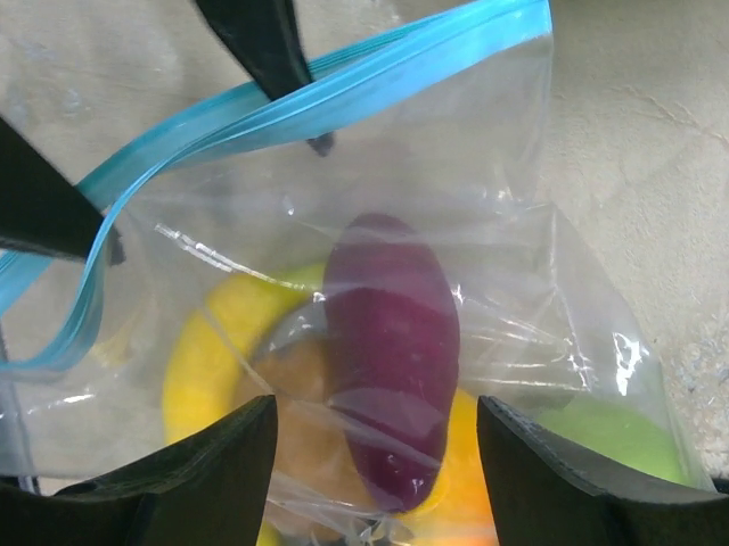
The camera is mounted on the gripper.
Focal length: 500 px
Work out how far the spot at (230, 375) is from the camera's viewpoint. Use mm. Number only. 222
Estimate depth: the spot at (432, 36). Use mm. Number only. 125
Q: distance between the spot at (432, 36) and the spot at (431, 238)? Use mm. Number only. 108
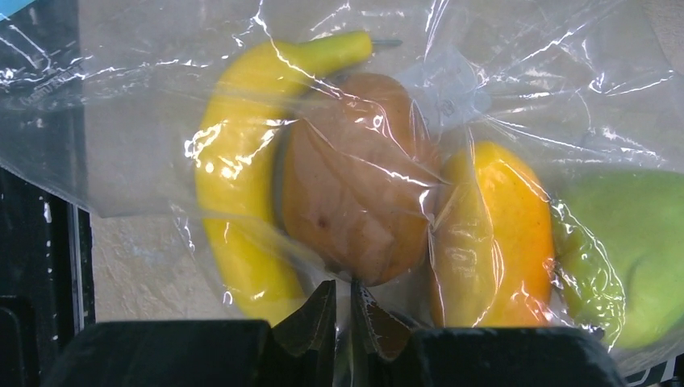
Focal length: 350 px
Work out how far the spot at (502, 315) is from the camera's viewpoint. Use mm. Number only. 146
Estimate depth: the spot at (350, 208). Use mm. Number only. 144
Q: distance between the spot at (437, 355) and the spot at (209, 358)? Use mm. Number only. 20
